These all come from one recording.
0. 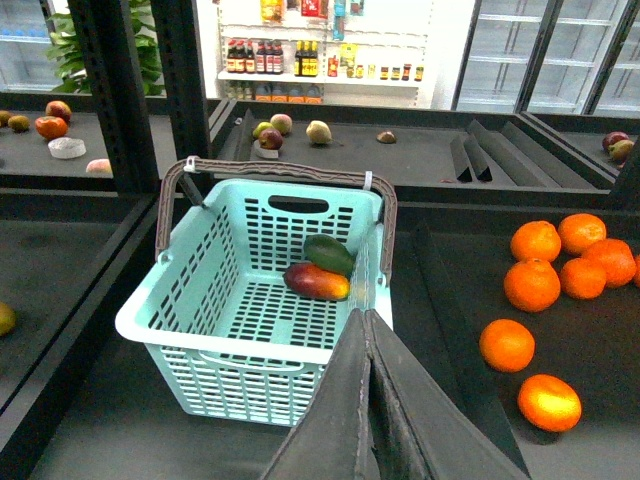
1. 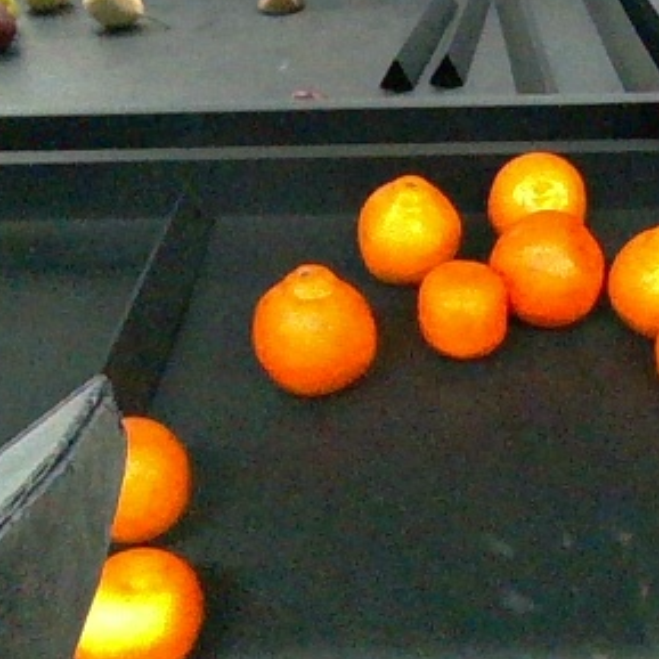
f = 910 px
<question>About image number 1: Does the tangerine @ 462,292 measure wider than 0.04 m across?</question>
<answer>yes</answer>
